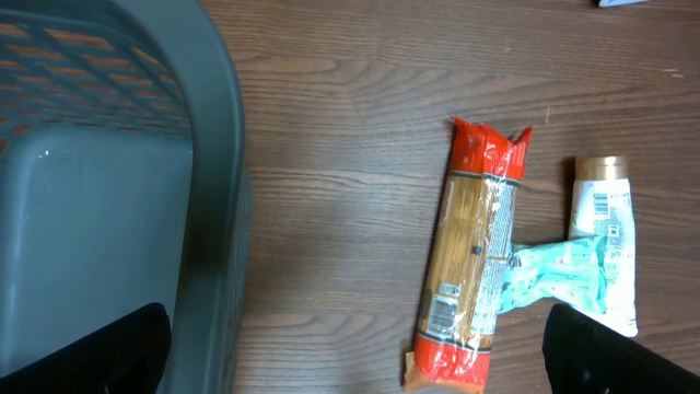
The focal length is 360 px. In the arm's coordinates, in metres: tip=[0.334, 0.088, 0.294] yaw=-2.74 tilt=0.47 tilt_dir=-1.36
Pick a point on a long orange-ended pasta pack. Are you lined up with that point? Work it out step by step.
Long orange-ended pasta pack: at (448, 360)
Where the gripper would land: (324, 229)
Offset right in the image ≈ 0.132 m
Offset up in the image ≈ -0.137 m
Image right, in the arm's axes = (cos(yaw), sin(yaw)) = (cos(-2.74), sin(-2.74)) = (-0.920, -0.391)
Image up, in the arm's axes = (-sin(yaw), cos(yaw)) = (0.391, -0.920)
Move = offset right × image right + offset up × image up = 0.132 × (-0.920, -0.391) + (-0.137) × (0.391, -0.920) = (-0.175, 0.074) m
Target = tip + move = (0.334, 0.088) + (-0.175, 0.074) = (0.159, 0.162) m
Length of the move = √((-0.175)² + 0.074²) = 0.190 m
Lined up (within 0.02 m)? 0.190 ≥ 0.02, so no
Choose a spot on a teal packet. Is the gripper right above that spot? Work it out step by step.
Teal packet: at (555, 269)
Where the gripper would land: (324, 229)
Offset right in the image ≈ 0.252 m
Offset up in the image ≈ -0.042 m
Image right, in the arm's axes = (cos(yaw), sin(yaw)) = (cos(-2.74), sin(-2.74)) = (-0.920, -0.391)
Image up, in the arm's axes = (-sin(yaw), cos(yaw)) = (0.391, -0.920)
Move = offset right × image right + offset up × image up = 0.252 × (-0.920, -0.391) + (-0.042) × (0.391, -0.920) = (-0.248, -0.060) m
Target = tip + move = (0.334, 0.088) + (-0.248, -0.060) = (0.086, 0.028) m
Length of the move = √((-0.248)² + (-0.060)²) = 0.255 m
Lined up (within 0.02 m)? 0.255 ≥ 0.02, so no
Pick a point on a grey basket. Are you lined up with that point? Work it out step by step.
Grey basket: at (120, 82)
Where the gripper would land: (324, 229)
Offset right in the image ≈ -0.130 m
Offset up in the image ≈ 0.104 m
Image right, in the arm's axes = (cos(yaw), sin(yaw)) = (cos(-2.74), sin(-2.74)) = (-0.920, -0.391)
Image up, in the arm's axes = (-sin(yaw), cos(yaw)) = (0.391, -0.920)
Move = offset right × image right + offset up × image up = -0.130 × (-0.920, -0.391) + 0.104 × (0.391, -0.920) = (0.160, -0.045) m
Target = tip + move = (0.334, 0.088) + (0.160, -0.045) = (0.494, 0.043) m
Length of the move = √(0.160² + (-0.045)²) = 0.166 m
Lined up (within 0.02 m)? 0.166 ≥ 0.02, so no
